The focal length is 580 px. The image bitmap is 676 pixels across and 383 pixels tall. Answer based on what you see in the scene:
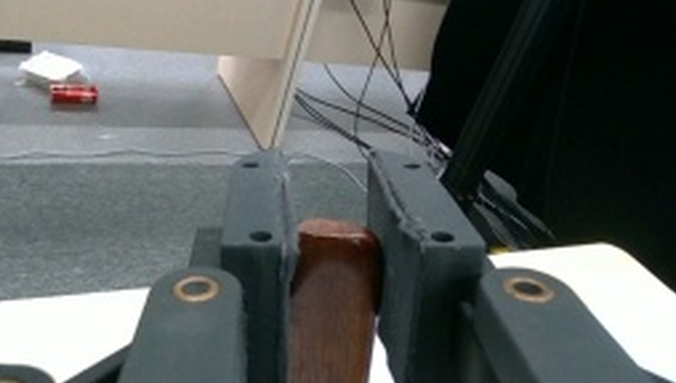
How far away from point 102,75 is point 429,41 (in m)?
1.172

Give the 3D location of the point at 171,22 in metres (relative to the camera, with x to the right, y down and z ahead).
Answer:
(-0.456, -0.463, 1.516)

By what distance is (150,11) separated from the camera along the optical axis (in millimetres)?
1465

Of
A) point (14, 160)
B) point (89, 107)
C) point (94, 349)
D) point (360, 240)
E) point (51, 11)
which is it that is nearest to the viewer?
point (360, 240)

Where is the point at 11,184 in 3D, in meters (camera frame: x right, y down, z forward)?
(-0.848, -0.016, 1.418)

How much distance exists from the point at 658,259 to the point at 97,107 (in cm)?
164.5

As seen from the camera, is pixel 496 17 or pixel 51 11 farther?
pixel 496 17

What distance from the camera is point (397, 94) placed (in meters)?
2.535

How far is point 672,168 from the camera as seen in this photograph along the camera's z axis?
1336mm

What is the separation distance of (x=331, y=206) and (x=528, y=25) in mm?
742

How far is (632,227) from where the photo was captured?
4.722 feet

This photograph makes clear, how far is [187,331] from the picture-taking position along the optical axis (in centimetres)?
6.3

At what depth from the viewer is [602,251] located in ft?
2.251

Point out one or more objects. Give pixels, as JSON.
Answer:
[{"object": "brown handle", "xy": [334, 349]}]

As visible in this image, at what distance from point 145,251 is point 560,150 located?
3.591ft

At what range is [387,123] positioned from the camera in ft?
7.711

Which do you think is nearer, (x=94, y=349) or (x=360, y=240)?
(x=360, y=240)

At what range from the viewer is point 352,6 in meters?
1.690
